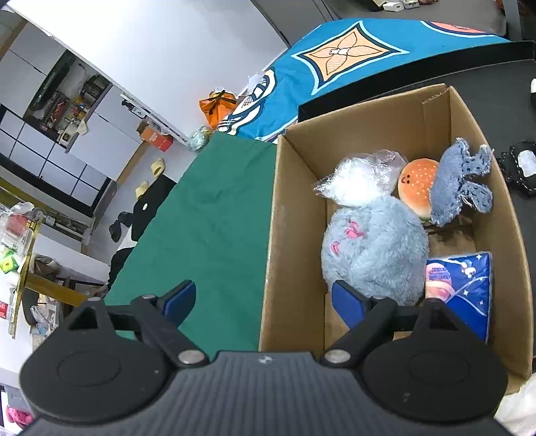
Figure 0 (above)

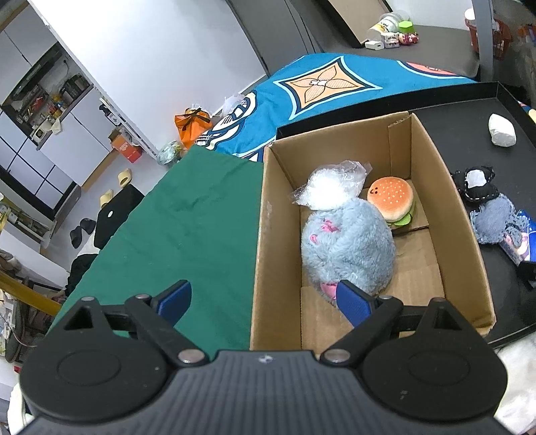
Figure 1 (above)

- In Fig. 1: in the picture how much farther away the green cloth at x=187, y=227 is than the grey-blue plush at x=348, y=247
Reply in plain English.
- Around 0.216 meters deeper.
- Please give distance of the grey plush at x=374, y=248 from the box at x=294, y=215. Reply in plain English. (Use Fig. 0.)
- Around 0.066 meters, point to point.
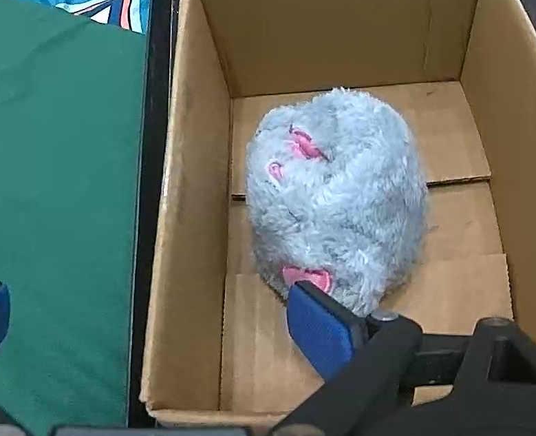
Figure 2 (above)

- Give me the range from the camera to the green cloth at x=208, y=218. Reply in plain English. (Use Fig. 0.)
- 0.392 meters or so.
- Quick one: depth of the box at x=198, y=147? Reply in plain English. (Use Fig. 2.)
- 0.203 meters, roughly.
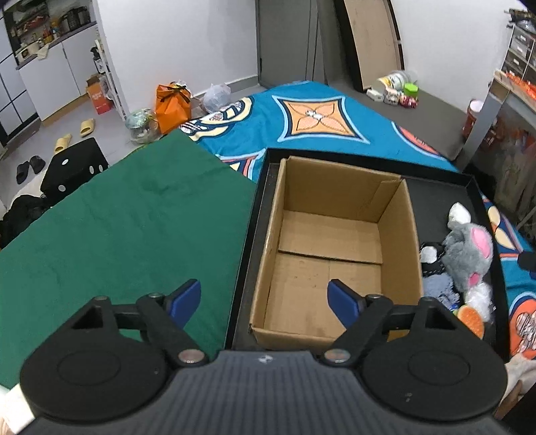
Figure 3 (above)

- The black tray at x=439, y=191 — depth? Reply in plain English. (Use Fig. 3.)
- Around 0.366 meters.
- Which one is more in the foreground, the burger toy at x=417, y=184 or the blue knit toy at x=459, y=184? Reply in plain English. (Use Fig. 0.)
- That would be the blue knit toy.
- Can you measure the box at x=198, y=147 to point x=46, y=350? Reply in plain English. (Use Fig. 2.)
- They're about 0.142 meters apart.
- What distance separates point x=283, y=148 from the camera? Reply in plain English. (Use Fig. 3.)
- Roughly 0.397 meters.
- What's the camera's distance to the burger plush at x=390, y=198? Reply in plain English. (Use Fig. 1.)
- Approximately 0.211 meters.
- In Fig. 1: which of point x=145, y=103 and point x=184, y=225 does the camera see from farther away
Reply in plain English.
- Point x=145, y=103.
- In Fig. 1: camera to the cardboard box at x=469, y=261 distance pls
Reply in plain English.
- Estimated at 0.118 meters.
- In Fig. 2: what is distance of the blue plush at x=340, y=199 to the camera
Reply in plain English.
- Close to 0.183 meters.
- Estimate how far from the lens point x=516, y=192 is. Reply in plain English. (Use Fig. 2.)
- It's 0.215 meters away.
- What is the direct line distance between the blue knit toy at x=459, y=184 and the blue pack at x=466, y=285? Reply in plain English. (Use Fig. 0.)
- About 0.062 meters, straight-line.
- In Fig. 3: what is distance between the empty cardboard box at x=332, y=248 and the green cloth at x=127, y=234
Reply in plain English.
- About 0.305 meters, straight-line.
